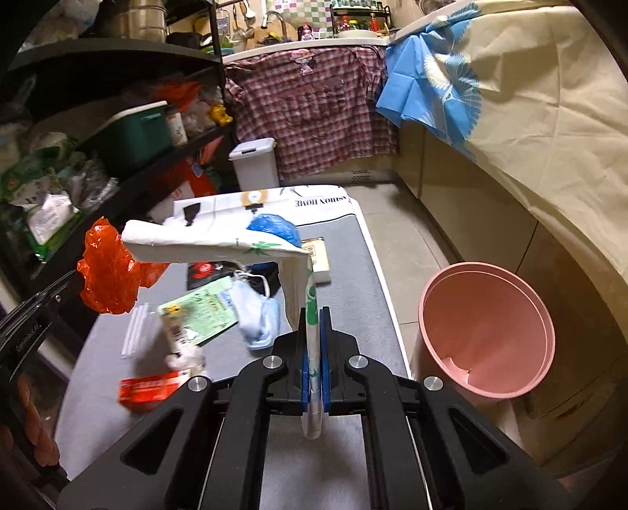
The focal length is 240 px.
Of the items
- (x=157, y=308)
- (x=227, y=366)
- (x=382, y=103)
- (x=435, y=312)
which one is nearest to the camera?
(x=227, y=366)

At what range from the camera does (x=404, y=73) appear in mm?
623

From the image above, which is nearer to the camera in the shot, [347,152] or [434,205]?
[434,205]

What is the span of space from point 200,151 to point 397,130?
89.8cm

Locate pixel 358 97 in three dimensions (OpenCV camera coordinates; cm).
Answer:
(21.2, -76.6, 96.2)

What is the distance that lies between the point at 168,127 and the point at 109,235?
639mm

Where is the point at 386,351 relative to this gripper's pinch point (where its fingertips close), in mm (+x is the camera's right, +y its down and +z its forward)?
(73, 60, 95)

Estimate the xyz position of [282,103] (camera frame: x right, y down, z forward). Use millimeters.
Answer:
(-150, -736, 985)

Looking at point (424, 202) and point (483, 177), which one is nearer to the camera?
point (483, 177)

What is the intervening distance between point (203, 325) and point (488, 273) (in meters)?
0.467

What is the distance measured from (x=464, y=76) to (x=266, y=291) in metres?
0.586

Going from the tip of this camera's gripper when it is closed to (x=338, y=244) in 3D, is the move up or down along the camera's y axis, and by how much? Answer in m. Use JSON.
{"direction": "up", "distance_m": 0.056}

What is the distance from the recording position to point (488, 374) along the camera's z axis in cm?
36.8

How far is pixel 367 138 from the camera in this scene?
107.8 cm

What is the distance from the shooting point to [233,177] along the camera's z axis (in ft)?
3.887

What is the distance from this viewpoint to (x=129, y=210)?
0.542 m

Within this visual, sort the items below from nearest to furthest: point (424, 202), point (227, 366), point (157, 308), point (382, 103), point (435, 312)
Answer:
point (227, 366) → point (157, 308) → point (435, 312) → point (382, 103) → point (424, 202)

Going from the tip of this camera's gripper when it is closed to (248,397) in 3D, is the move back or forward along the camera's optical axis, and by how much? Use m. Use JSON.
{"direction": "back", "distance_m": 0.071}

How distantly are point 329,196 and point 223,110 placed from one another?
88.1cm

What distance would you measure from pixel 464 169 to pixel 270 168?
795 mm

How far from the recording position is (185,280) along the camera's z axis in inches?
13.97

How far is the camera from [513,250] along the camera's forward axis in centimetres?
38.5

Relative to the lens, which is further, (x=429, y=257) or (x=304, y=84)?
(x=304, y=84)

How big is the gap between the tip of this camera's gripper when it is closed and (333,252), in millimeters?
242

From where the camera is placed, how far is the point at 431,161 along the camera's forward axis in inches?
29.28

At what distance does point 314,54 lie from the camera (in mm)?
832

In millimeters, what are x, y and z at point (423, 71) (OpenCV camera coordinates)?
(328, -557, 506)
